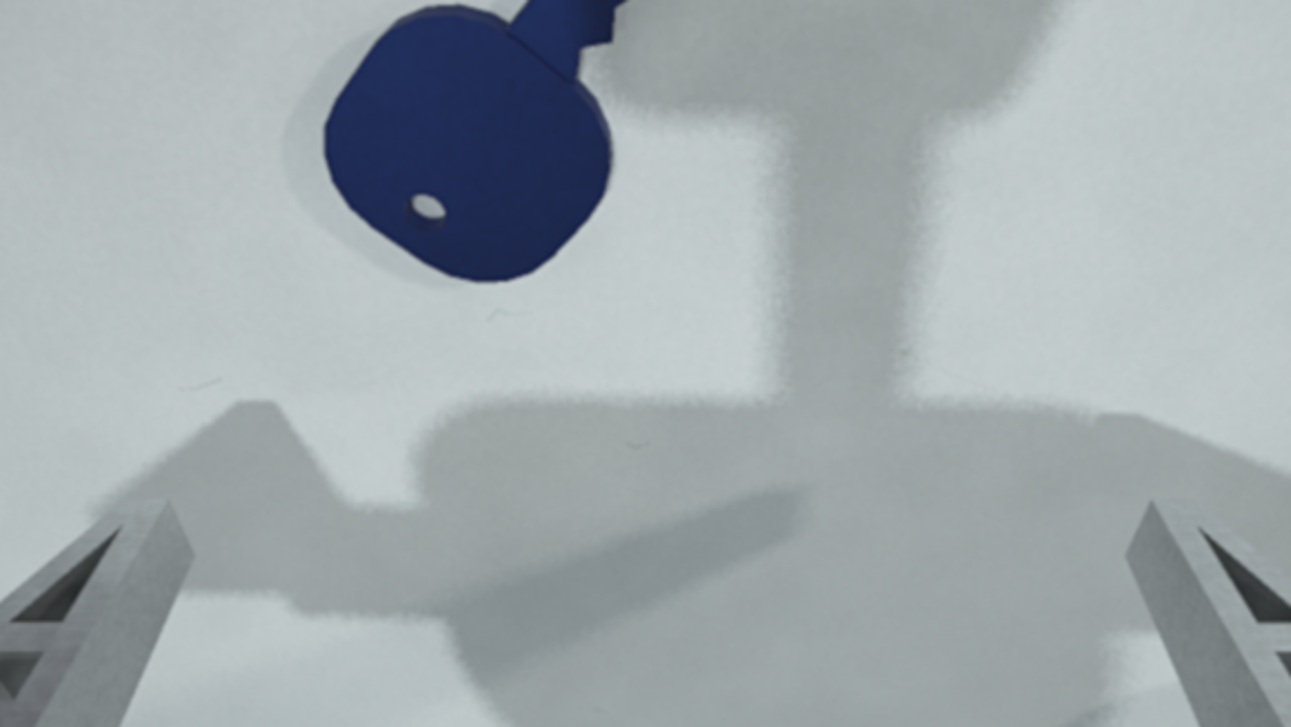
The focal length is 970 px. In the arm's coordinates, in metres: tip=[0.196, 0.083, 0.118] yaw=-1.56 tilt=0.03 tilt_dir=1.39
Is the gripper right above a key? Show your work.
Key: pixel (509, 94)
Going straight down, the gripper lands at: (666, 393)
Gap right in the image ≈ -0.015 m
Gap up in the image ≈ 0.037 m
Image right, in the arm's axes = (cos(yaw), sin(yaw)) = (cos(-1.56), sin(-1.56)) = (0.011, -1.000)
Image up, in the arm's axes = (-sin(yaw), cos(yaw)) = (1.000, 0.011)
Move = gap right * image right + gap up * image up = -0.015 * (0.011, -1.000) + 0.037 * (1.000, 0.011) = (0.037, 0.015) m
Goal = tip + move = (0.196, 0.083) + (0.037, 0.015) = (0.233, 0.098) m
Distance to move = sqrt(0.037^2 + 0.015^2) = 0.040 m
Lined up (within 0.02 m)? 0.040 >= 0.02, so no
